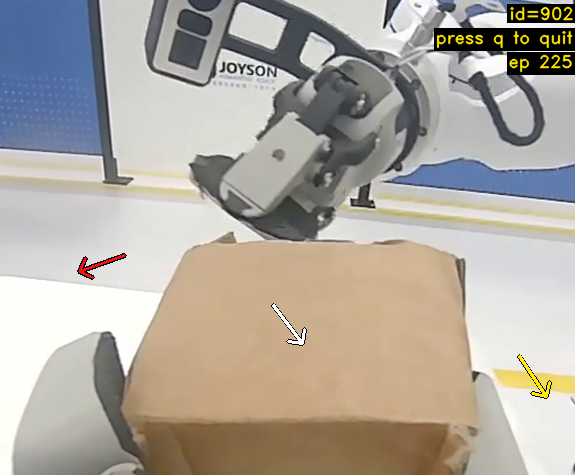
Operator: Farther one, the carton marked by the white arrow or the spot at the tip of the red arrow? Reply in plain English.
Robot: In terms of distance to the camera, between the carton marked by the white arrow and the spot at the tip of the red arrow the larger belongs to the spot at the tip of the red arrow.
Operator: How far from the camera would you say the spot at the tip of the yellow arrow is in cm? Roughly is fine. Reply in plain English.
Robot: Judging by eye, the spot at the tip of the yellow arrow is 157 cm from the camera.
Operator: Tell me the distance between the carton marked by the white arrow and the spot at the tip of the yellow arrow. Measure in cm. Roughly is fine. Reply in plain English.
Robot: The actual distance between the carton marked by the white arrow and the spot at the tip of the yellow arrow is close to 173 cm.
